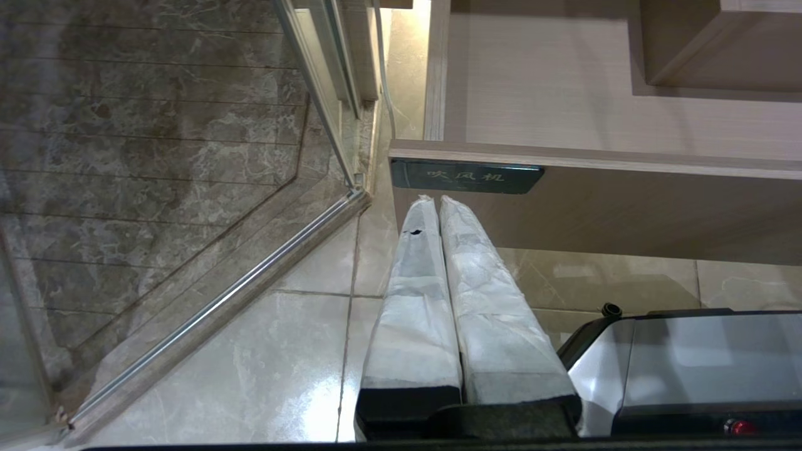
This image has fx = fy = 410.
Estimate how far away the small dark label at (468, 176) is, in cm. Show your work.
True size ≈ 9.7 cm
Edge pixels: (391, 172), (537, 181)
Size in the image = sqrt((537 - 391)^2 + (181 - 172)^2) = 146 px
Depth = focal length * true size / size in the image = 410 * 9.7 / 146 = 27.2 cm
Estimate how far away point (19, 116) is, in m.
0.660
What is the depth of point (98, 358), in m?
0.566
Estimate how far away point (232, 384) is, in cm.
57.1
